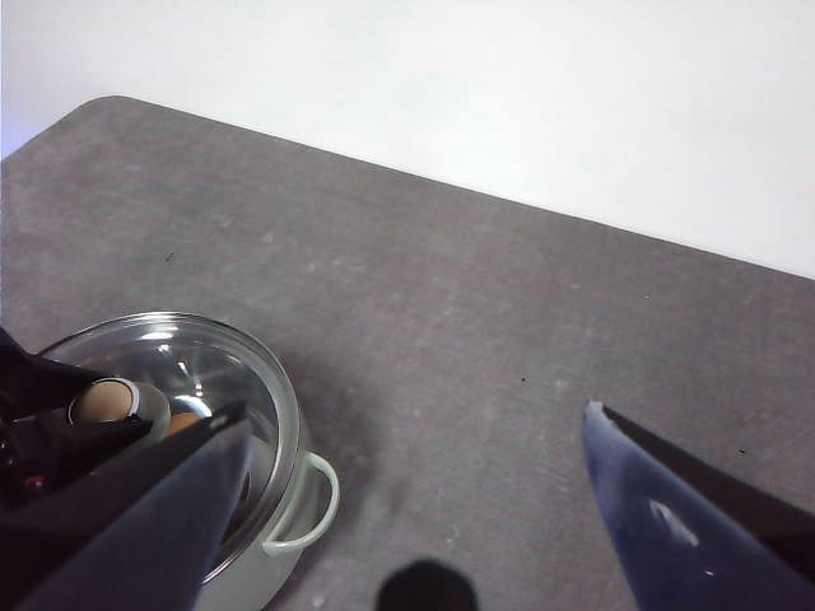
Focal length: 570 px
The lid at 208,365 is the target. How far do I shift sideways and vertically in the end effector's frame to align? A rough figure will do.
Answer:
The gripper should go 18 centimeters to the left and 15 centimeters down.
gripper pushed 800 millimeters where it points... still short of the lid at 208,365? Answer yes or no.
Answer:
no
